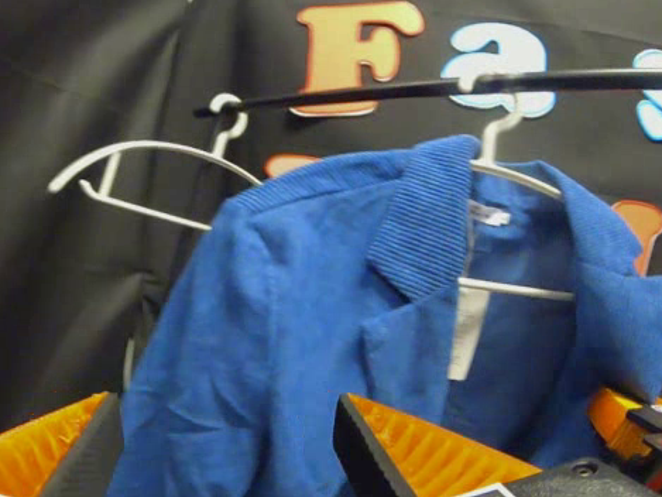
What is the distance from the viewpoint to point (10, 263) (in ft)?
2.02

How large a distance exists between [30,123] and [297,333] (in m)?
0.64

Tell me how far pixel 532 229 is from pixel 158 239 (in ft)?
2.77

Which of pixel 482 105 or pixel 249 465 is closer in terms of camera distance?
pixel 249 465

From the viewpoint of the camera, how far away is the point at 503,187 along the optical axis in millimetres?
347

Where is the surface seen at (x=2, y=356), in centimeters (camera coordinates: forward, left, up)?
(61.4, 54.8, -24.1)

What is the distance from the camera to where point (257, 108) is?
49.1cm

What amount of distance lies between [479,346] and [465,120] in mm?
627

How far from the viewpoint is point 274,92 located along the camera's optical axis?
0.91 m

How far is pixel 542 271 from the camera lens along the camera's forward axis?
0.33 metres

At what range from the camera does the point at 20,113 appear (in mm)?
567

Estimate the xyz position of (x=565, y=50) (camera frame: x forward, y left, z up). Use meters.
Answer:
(0.814, -0.547, 0.455)

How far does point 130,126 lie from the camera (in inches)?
34.71

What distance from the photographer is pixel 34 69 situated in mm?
569

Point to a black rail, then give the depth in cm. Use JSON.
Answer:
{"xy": [604, 82], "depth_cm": 26.0}

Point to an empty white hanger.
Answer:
(139,165)

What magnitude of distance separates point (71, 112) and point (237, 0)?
57.1cm

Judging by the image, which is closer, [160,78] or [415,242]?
[415,242]

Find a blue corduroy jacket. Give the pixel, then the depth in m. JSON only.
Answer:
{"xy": [295, 333], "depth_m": 0.266}

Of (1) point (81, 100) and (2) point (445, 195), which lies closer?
(2) point (445, 195)
